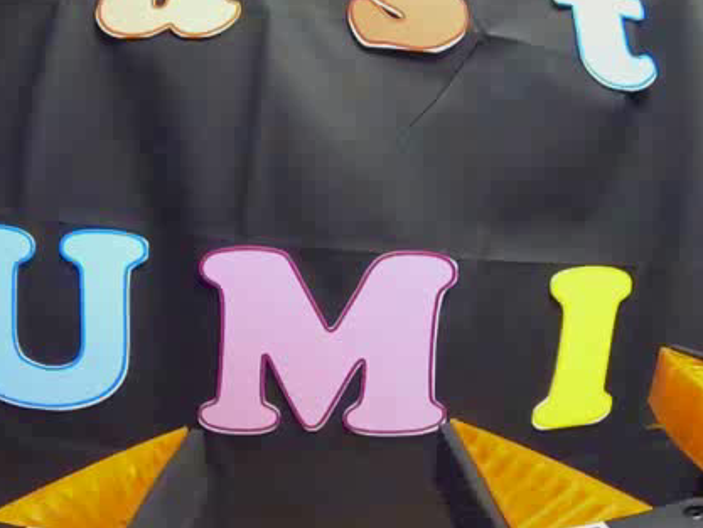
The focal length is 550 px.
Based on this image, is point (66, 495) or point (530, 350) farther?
point (530, 350)

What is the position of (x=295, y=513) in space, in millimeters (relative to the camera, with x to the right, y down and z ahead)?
(-73, 415, 707)

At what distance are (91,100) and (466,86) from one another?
551 millimetres

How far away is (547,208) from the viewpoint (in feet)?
2.50

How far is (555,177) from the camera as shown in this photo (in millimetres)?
767

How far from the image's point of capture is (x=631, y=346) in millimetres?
782

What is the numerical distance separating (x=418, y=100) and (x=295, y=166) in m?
0.21

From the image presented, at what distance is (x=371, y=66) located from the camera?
0.73m

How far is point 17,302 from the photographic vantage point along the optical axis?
63.7 centimetres

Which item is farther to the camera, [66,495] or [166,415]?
[166,415]

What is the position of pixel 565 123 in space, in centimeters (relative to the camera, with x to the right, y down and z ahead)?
(34.1, -24.0, 77.5)

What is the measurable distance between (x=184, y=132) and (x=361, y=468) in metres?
0.58

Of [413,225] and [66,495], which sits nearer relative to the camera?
[66,495]

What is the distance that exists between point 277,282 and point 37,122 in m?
0.43

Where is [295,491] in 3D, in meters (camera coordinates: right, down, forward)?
(-0.072, 0.371, 0.705)

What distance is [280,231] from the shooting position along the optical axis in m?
0.70

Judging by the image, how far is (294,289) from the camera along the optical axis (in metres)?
0.69

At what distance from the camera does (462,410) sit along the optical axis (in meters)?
0.74

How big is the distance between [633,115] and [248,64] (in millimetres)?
637

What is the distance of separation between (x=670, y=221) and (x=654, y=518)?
87.7 cm

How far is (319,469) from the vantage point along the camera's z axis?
0.71 metres
